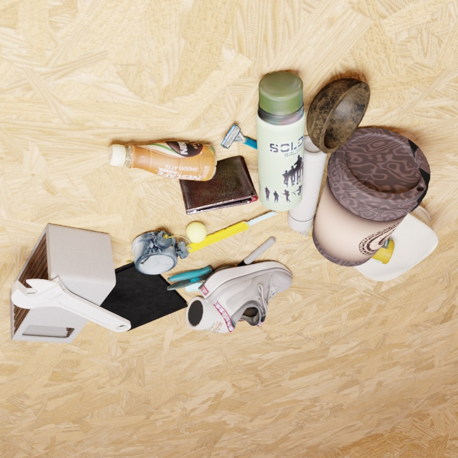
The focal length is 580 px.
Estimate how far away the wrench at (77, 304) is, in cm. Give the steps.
Edges: (10, 293), (130, 322)
Actual size parallel to the image plane: about 22.0 cm
Size in the image = sqrt((130 - 10)^2 + (322 - 293)^2) = 123 px
Depth = focal length * actual size / size in the image = 580 * 22.0 / 123 = 103.7 cm
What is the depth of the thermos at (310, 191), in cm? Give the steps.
Edges: (316, 146), (297, 231)
Actual size parallel to the image plane: about 16.1 cm
Size in the image = sqrt((316 - 297)^2 + (231 - 146)^2) = 87 px
Depth = focal length * actual size / size in the image = 580 * 16.1 / 87 = 107.3 cm
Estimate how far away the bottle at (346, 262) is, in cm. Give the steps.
Edges: (314, 244), (390, 243)
Actual size parallel to the image plane: about 15.5 cm
Size in the image = sqrt((390 - 314)^2 + (244 - 243)^2) = 76 px
Depth = focal length * actual size / size in the image = 580 * 15.5 / 76 = 118.3 cm
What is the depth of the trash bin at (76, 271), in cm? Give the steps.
Edges: (61, 225), (61, 342)
Actual size parallel to the image plane: about 22.0 cm
Size in the image = 342 - 225 = 117 px
Depth = focal length * actual size / size in the image = 580 * 22.0 / 117 = 109.1 cm
